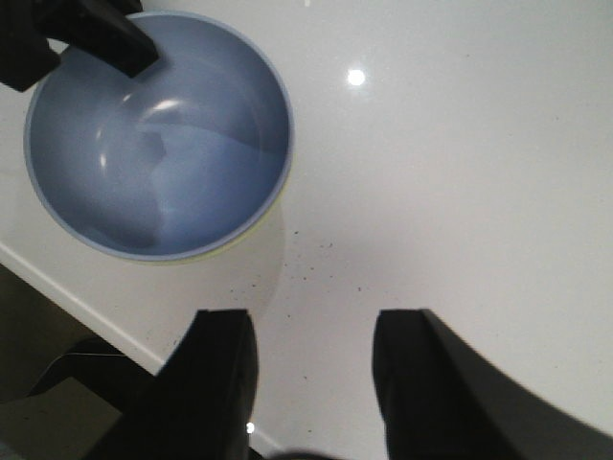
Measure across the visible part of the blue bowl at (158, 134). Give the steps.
Physical size ~ 13.2 cm
Opposite edges: (38, 195), (278, 84)
Size in pixels = sqrt((278 - 38)**2 + (195 - 84)**2) = 264 px
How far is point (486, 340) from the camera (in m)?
0.287
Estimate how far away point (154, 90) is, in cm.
29.3
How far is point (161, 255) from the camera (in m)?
0.232
